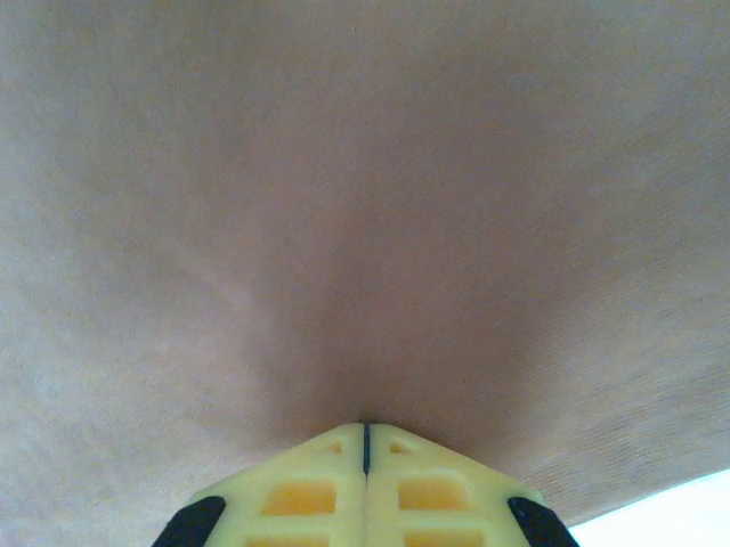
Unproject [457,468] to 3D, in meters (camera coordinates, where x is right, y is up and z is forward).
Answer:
(0.015, -0.030, 0.070)

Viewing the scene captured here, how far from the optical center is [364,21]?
6.7 centimetres

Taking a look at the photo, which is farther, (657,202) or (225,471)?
(225,471)

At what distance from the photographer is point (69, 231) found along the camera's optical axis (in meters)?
0.086

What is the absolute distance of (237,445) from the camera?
0.099 m

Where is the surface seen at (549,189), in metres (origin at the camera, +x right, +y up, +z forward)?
(0.030, 0.014, 0.073)

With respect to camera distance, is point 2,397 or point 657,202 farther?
point 2,397

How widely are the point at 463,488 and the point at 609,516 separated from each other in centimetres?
5.0

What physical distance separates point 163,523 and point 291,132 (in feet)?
0.331

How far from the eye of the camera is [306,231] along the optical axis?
0.080 meters

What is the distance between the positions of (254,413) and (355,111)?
0.064m

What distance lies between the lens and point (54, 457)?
10.8 centimetres

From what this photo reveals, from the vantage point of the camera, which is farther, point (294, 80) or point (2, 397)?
point (2, 397)

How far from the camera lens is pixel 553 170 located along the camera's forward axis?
0.235 ft

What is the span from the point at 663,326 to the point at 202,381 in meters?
0.089

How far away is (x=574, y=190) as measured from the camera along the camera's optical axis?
0.238 ft

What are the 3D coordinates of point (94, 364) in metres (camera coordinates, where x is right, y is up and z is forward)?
(-0.059, -0.019, 0.097)

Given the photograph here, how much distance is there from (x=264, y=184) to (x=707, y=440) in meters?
0.096

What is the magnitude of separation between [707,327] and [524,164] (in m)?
0.044

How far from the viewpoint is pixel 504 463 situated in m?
0.093

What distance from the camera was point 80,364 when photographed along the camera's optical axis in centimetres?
9.7
